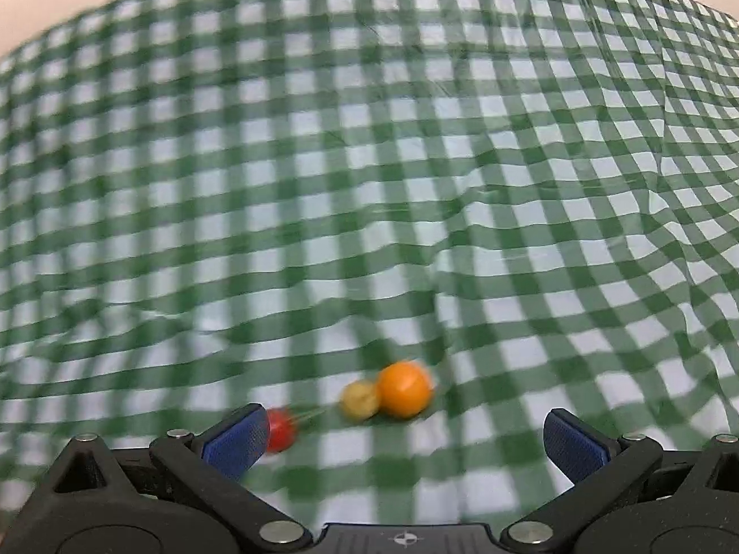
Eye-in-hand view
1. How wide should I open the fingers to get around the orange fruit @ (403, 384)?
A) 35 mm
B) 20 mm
A
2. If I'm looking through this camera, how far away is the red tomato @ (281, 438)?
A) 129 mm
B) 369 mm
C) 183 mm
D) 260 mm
D
